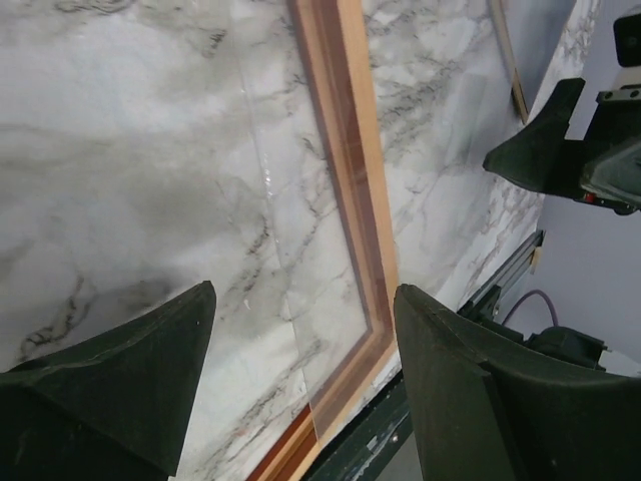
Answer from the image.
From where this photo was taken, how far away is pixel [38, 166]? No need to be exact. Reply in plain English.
Around 107 millimetres.
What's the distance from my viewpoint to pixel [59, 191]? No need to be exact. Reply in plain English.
That's 113 millimetres.
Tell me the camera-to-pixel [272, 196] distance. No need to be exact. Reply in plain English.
I'd say 178 millimetres.
